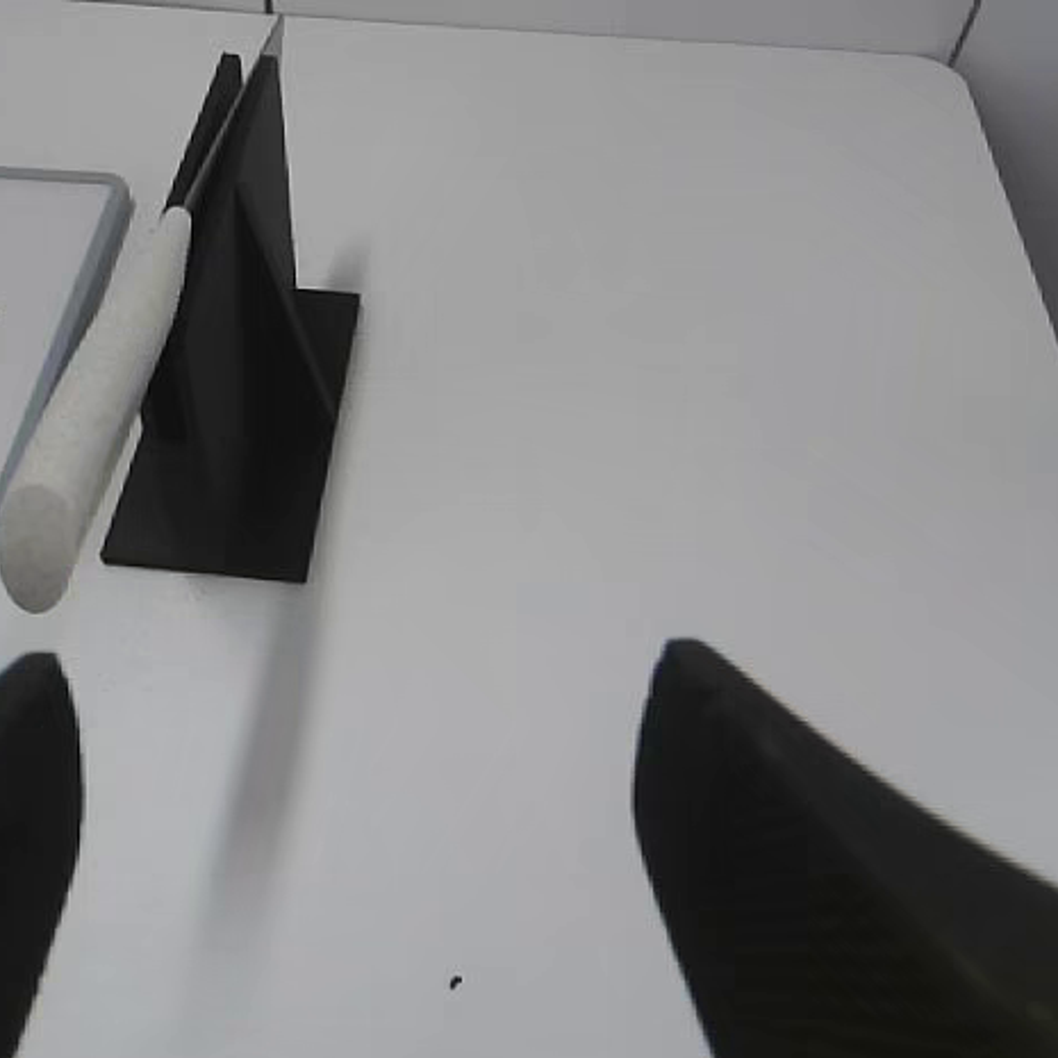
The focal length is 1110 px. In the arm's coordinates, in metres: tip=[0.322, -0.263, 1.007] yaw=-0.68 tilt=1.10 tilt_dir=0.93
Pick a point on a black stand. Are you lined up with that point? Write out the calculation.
Black stand: pixel (240, 435)
Spot straight below the gripper: below the picture
Error right in the picture ~ -0.054 m
Error up in the picture ~ 0.218 m
Picture right, in the arm's axes = (cos(yaw), sin(yaw)) = (cos(-0.68), sin(-0.68)) = (0.778, -0.629)
Picture up, in the arm's axes = (-sin(yaw), cos(yaw)) = (0.629, 0.778)
Move = error right * picture right + error up * picture up = -0.054 * (0.778, -0.629) + 0.218 * (0.629, 0.778) = (0.095, 0.204) m
Goal = tip + move = (0.322, -0.263) + (0.095, 0.204) = (0.417, -0.059) m
Distance to move = sqrt(0.095**2 + 0.204**2) = 0.225 m
Lined up (within 0.02 m)? 0.225 >= 0.02, so no
